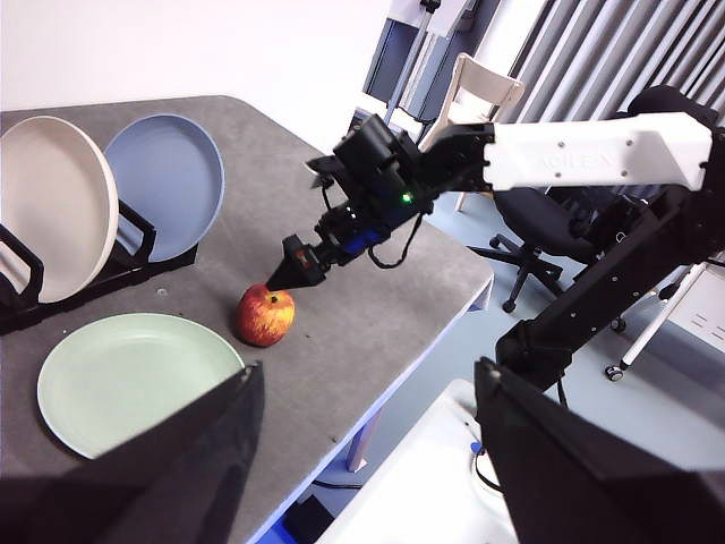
Estimate, in the real 3D scene, the distance from the spot at pixel <3, 172> to the spot at pixel <392, 133>. (Unit: cm) Just the number.
44.0
Tell me the distance from the viewpoint to the spot at pixel <491, 380>. (Unit: cm) Just the number.
11.8
Give the depth of the spot at pixel <119, 99> relative to the camera. (Unit: cm) Just the number.
105.2
How far is the spot at pixel <151, 418> from me, looking through this camera, in cm? Just the number.
52.2
Out of the spot at pixel <576, 459> and the spot at pixel <293, 124>, which is closer in?
spot at pixel <576, 459>
From the camera's point of view, is the spot at pixel <392, 133> more than 100 centimeters away?
no
At what distance from the camera does the spot at pixel <3, 172> appear, in cm? Just the number.
58.1
Measure the straight-line distance from the spot at pixel <293, 124> to the spot at pixel <119, 99>. (Unit: cm) Just the number.
62.2
